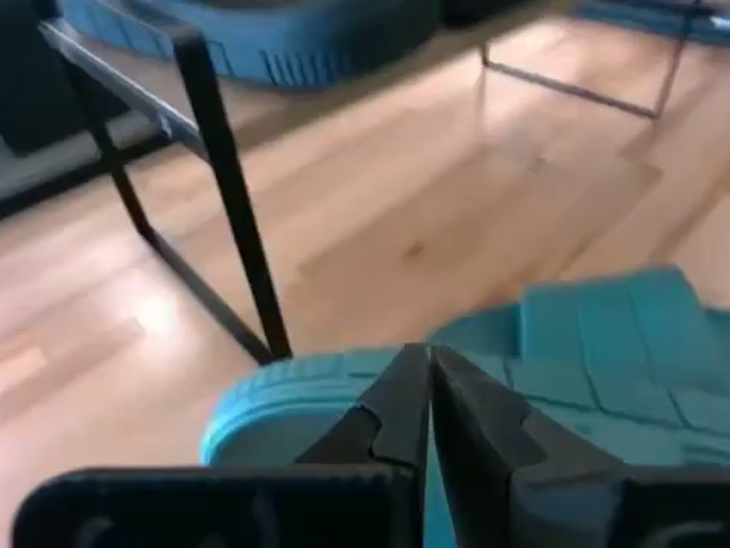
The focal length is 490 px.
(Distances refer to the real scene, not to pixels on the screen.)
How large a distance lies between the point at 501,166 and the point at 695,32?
399 mm

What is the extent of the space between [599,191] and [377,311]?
0.219 meters

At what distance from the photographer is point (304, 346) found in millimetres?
298

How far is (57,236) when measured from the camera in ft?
1.248

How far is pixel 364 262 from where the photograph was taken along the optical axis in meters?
0.346

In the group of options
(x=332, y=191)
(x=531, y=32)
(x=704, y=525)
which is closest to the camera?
(x=704, y=525)

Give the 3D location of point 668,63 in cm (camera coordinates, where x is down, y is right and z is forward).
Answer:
(-24.8, 35.7, 56.2)

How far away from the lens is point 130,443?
0.260 metres

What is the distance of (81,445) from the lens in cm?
26.1

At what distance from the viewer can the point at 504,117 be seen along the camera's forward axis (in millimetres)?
485

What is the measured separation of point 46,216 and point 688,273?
479 mm

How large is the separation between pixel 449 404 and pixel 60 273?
0.353 metres

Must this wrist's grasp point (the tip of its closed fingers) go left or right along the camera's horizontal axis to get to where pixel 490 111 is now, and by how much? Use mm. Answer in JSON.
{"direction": "right", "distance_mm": 113}

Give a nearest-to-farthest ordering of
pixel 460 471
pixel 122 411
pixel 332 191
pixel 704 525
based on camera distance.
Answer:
pixel 704 525, pixel 460 471, pixel 122 411, pixel 332 191

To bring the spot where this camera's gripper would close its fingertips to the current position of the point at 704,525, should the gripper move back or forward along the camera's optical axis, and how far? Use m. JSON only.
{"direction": "back", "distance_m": 0.074}

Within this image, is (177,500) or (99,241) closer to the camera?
(177,500)

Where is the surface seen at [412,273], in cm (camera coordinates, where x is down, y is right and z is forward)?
(0.0, 3.3, 33.7)

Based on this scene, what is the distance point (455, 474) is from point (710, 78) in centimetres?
63.4

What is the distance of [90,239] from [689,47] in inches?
27.39

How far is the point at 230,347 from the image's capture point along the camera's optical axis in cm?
30.0

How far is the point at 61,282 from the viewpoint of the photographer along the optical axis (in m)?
0.346

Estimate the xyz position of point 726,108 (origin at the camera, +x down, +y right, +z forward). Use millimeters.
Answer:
(-167, 366, 481)

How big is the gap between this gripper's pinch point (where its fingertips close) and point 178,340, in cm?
23.6

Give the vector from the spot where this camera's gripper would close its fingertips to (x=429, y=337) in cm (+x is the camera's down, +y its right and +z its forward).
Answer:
(1.7, 2.4, 18.1)

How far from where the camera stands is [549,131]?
0.462 meters

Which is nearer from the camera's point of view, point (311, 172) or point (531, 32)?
point (311, 172)

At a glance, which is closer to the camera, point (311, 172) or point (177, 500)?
point (177, 500)
